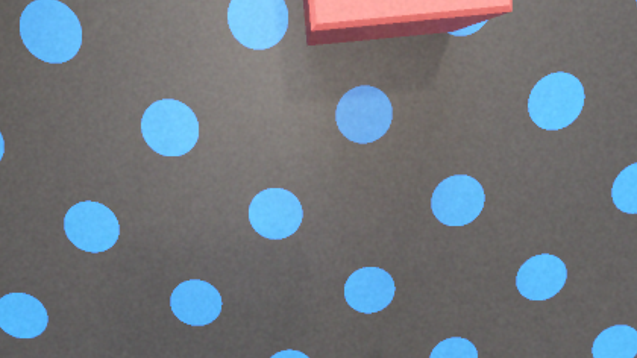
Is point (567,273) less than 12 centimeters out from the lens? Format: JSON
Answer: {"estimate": false}
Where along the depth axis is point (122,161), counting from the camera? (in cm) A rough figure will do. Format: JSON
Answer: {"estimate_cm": 14}
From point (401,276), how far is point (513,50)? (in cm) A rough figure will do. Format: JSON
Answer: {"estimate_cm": 9}
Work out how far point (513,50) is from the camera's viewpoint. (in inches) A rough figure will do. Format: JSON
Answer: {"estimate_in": 6}
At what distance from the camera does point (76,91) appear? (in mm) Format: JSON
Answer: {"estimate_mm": 138}
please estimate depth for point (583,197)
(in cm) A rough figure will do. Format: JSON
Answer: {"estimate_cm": 16}
